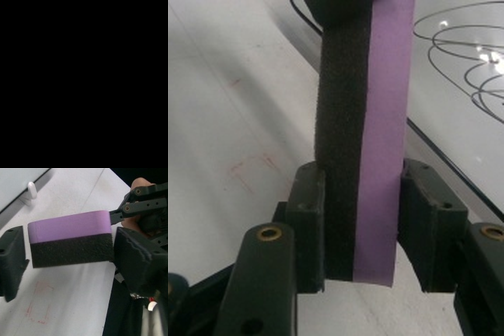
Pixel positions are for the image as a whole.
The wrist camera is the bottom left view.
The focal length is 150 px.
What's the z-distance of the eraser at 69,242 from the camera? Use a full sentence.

From where the picture was taken, the eraser at 69,242 is about 3.9 inches away.

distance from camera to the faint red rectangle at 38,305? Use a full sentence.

The depth of the faint red rectangle at 38,305 is 6.8 inches.

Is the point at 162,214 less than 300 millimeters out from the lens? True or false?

true

